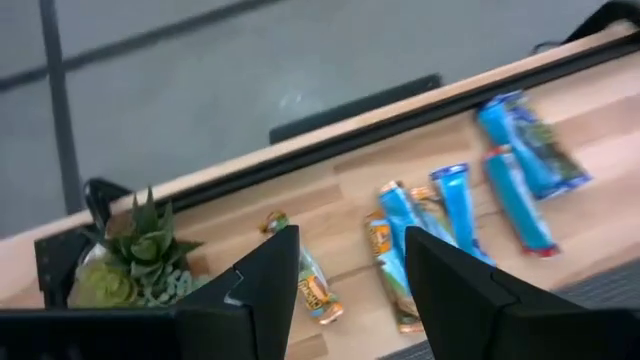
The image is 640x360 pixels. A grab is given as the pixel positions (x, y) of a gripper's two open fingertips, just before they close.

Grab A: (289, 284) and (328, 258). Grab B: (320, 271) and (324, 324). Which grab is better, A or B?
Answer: A

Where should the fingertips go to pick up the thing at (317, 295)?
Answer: [[295, 301], [335, 276]]

